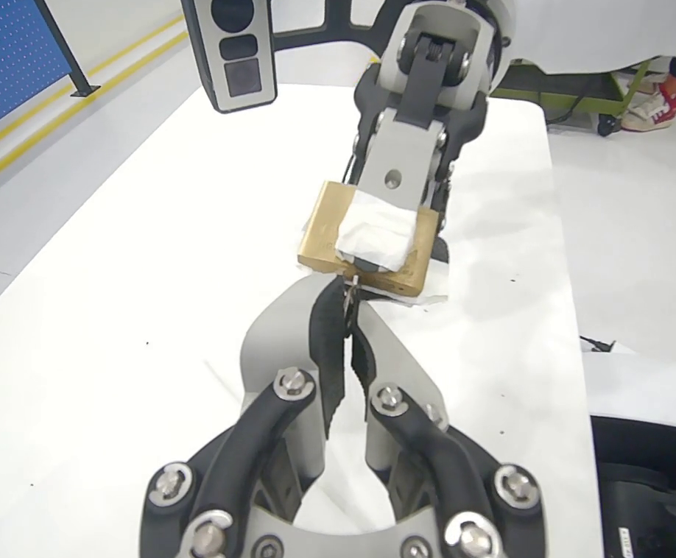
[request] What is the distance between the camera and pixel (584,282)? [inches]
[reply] 42.4 inches.
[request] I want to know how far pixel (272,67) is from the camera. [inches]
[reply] 7.0 inches.
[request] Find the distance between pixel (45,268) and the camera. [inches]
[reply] 15.8 inches.
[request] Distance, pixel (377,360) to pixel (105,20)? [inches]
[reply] 120.5 inches.
